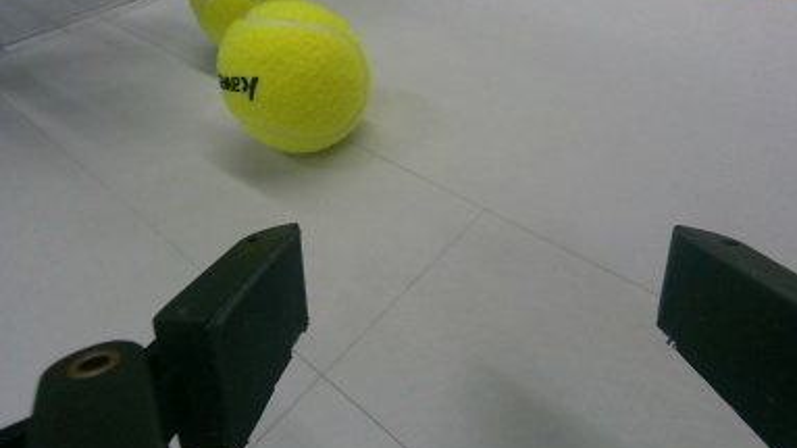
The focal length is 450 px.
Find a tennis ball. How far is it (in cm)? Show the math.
Position in the image: (292, 61)
Endpoints: (219, 76), (369, 76)
Apparent size = 369 - 219 = 150 px
Actual size ≈ 6.2 cm
Depth = focal length · actual size / apparent size = 450 · 6.2 / 150 = 18.6 cm
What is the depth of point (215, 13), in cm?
25.8
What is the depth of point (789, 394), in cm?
6.9
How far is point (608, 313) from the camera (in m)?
0.158
